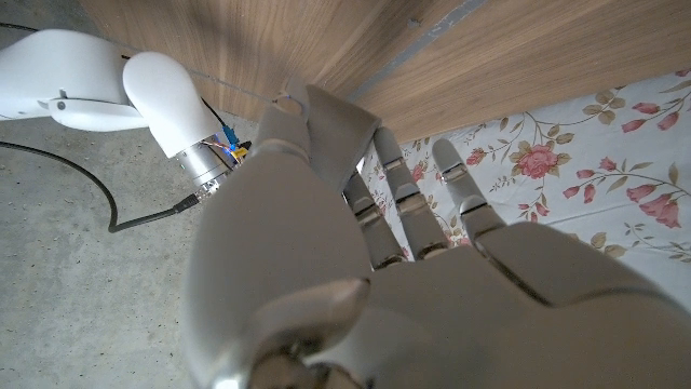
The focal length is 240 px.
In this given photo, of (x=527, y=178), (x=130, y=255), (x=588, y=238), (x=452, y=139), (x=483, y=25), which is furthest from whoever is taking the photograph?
(x=130, y=255)

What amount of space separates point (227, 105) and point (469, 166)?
680 millimetres

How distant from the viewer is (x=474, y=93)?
1.383ft

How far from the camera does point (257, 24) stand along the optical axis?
36.4cm

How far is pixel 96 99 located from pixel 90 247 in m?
0.588

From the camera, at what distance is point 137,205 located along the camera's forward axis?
0.687 metres

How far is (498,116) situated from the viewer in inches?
18.87

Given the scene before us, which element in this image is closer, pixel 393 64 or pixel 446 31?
pixel 446 31

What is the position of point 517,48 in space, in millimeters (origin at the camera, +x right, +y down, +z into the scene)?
(231, -182, 313)

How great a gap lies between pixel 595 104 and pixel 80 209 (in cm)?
112.2

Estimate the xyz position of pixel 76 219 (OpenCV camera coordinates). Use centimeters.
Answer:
(-69.5, 4.7, 63.2)

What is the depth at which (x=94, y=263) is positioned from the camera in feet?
2.135

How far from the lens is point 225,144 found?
1.082 feet

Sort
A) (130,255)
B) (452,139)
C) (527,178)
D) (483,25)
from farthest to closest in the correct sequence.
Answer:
(130,255), (452,139), (527,178), (483,25)

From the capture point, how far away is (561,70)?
0.334 m

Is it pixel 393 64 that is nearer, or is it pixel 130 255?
pixel 393 64

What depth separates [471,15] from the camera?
282 mm

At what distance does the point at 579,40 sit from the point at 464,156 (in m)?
0.291

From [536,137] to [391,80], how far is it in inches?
10.95

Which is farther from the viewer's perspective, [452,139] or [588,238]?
[452,139]

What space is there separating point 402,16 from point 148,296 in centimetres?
89.0

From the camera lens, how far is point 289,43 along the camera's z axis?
394mm

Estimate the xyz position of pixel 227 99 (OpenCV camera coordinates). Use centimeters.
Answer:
(-31.7, -25.9, 67.5)
